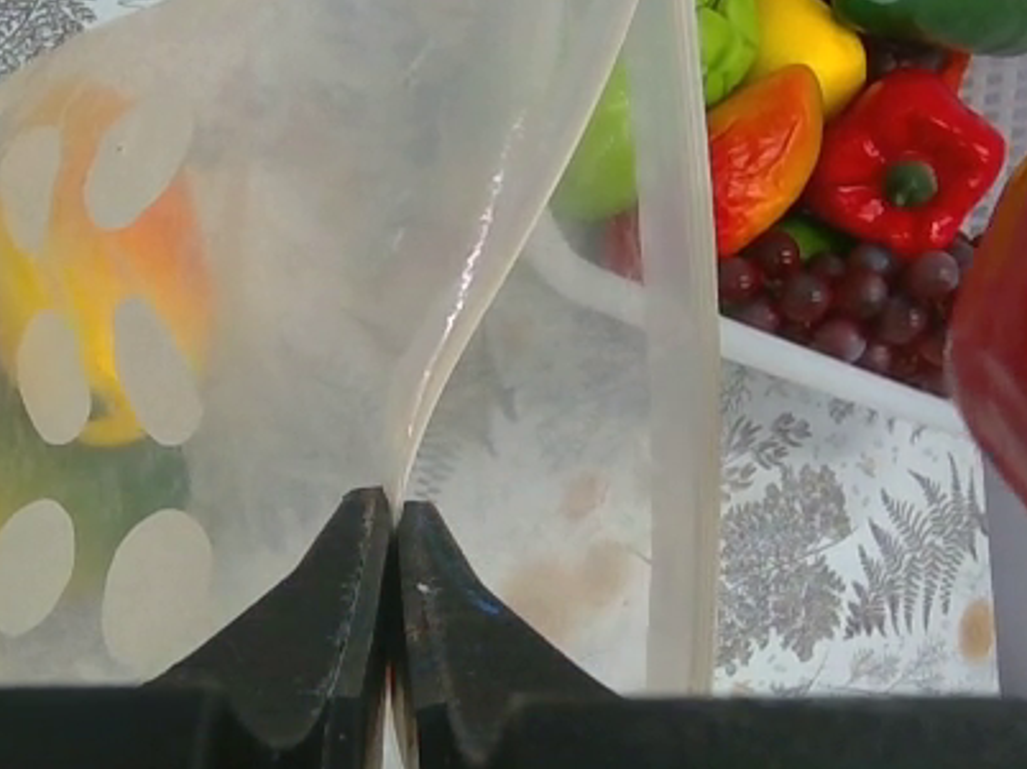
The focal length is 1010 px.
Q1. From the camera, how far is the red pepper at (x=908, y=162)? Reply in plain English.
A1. Around 41.7 cm.

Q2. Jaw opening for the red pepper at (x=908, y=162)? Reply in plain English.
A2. That'd be about 6.7 cm.

